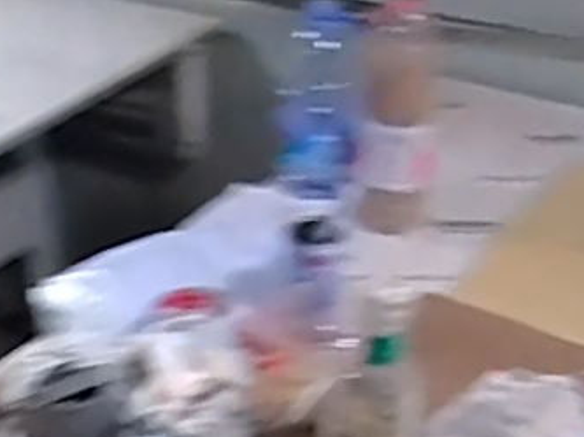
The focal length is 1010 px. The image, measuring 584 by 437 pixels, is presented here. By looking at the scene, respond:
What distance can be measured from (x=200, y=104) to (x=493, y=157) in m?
0.87

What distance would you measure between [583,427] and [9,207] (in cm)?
161.6

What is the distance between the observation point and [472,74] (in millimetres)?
1794

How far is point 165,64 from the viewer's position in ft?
7.11

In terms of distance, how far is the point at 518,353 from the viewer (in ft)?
3.41

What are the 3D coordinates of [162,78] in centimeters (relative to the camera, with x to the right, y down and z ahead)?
(-28.4, -30.4, 220.1)

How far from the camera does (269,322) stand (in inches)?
45.25

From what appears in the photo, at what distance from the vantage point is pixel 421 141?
1.21m

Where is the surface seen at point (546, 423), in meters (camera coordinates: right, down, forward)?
(0.220, 0.180, 0.896)

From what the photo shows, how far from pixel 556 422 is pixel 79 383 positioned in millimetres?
426

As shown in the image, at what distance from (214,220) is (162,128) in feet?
3.38

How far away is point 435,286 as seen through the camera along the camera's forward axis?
1.23m

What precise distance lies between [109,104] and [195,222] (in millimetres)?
1079

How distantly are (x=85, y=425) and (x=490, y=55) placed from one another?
3.390ft

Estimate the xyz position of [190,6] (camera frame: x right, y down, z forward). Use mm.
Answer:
(-204, -418, 2020)

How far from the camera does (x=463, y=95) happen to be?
170.1cm

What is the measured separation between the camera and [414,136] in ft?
3.99

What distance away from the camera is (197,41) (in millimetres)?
2066
